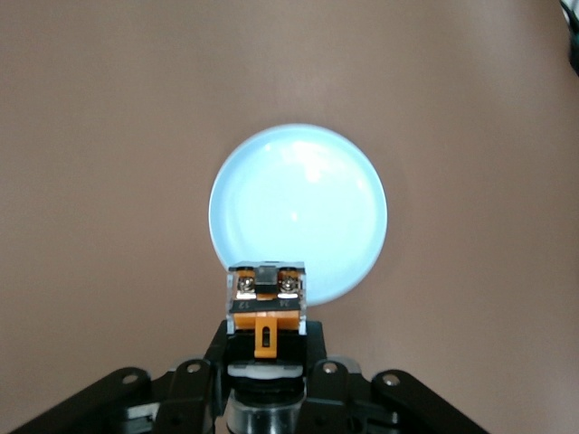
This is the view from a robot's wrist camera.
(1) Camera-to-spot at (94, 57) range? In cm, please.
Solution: 38.5
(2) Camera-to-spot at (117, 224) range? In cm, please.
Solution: 39.2
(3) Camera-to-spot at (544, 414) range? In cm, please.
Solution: 38.3
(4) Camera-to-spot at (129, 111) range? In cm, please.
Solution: 38.6
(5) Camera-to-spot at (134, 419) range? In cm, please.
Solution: 10.5
